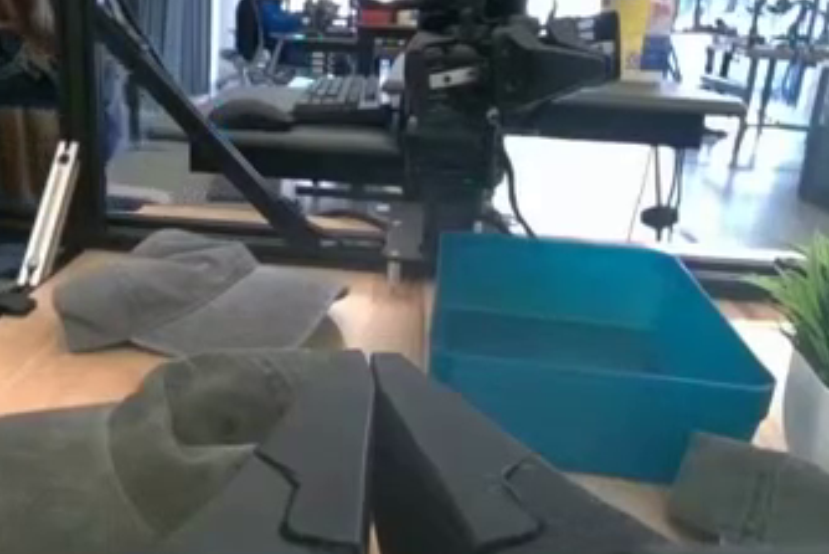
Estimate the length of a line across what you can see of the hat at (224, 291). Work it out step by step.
Physical size ≈ 21.0 cm
Edges: (55, 291), (343, 291)
Size in pixels = 343 - 55 = 288 px
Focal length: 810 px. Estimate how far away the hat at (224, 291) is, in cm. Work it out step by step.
Depth = focal length × physical size / size in pixels = 810 × 21.0 / 288 = 59.1 cm
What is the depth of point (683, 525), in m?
0.403
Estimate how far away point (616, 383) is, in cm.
41.9
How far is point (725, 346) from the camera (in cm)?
49.6
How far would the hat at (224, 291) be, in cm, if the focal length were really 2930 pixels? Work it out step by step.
Depth = focal length × physical size / size in pixels = 2930 × 21.0 / 288 = 213.6 cm
